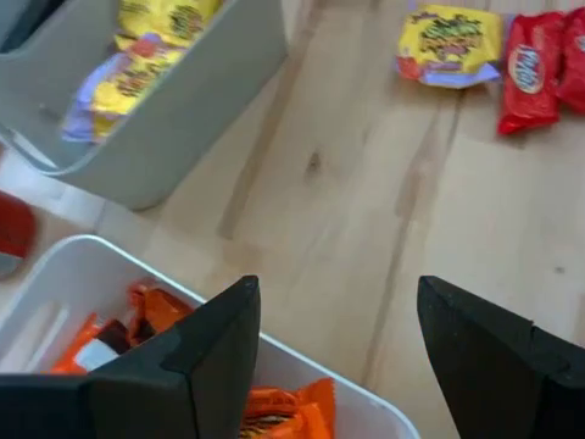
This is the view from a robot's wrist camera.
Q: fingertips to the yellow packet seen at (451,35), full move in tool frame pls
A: 9.0 centimetres right / 8.4 centimetres up / 20.1 centimetres forward
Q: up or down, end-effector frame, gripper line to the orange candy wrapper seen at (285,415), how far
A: 10.5 centimetres down
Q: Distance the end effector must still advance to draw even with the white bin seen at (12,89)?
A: about 19.4 centimetres
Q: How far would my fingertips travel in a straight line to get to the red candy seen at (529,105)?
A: about 20.6 centimetres
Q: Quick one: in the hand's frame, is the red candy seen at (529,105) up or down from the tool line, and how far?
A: 4.1 centimetres up
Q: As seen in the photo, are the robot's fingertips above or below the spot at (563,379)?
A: above
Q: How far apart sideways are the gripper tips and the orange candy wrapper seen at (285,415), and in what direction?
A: 2.0 centimetres left
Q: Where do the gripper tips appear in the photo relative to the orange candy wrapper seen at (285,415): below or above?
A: above
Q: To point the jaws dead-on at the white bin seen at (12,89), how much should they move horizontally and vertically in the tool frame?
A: 21.7 centimetres left / 5.0 centimetres up
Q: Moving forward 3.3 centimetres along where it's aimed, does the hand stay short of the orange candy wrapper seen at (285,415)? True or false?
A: true
